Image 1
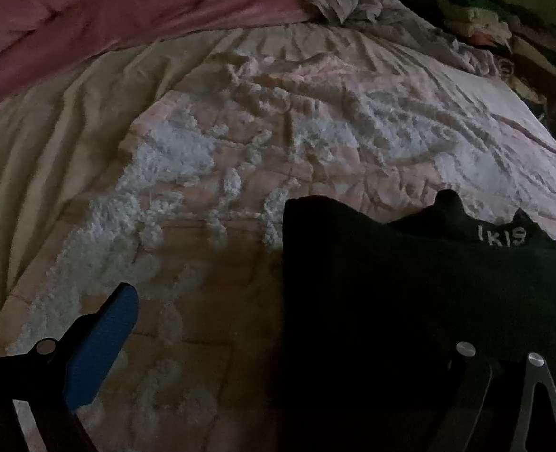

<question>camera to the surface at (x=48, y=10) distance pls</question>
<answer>315 mm</answer>
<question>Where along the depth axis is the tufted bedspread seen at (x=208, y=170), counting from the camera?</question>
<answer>227 mm</answer>
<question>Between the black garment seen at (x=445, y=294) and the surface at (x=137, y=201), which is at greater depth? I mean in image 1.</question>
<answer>the surface at (x=137, y=201)</answer>
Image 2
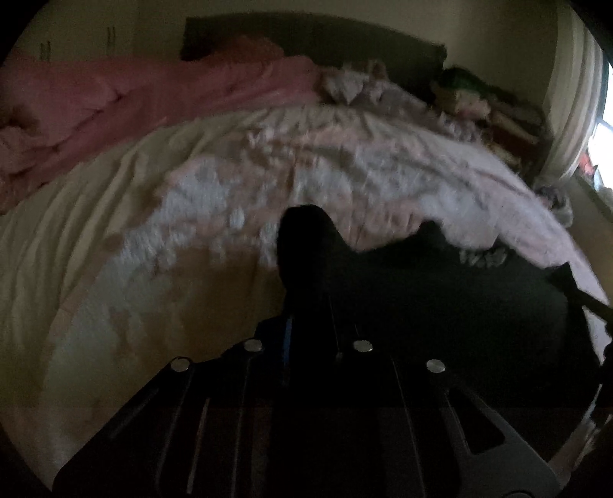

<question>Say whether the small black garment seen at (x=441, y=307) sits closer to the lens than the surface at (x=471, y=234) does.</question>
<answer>yes</answer>
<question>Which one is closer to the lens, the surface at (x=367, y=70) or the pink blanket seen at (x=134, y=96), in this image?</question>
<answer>the pink blanket seen at (x=134, y=96)</answer>
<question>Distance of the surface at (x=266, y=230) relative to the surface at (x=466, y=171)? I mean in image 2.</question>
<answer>518 mm</answer>
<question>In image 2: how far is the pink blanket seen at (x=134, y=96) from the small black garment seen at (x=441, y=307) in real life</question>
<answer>737 mm</answer>
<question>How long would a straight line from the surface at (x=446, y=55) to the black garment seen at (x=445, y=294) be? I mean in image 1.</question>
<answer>817 mm</answer>
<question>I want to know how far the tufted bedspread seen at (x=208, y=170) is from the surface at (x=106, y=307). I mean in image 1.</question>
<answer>160 mm</answer>
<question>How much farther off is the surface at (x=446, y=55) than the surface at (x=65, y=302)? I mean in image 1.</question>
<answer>497 mm</answer>
